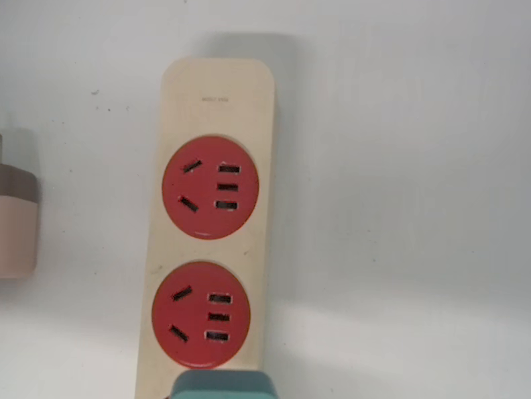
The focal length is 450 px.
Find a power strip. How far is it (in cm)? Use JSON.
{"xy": [211, 199], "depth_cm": 17.1}
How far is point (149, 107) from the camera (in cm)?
21.0
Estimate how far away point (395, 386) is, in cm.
18.4
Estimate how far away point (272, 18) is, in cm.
20.5
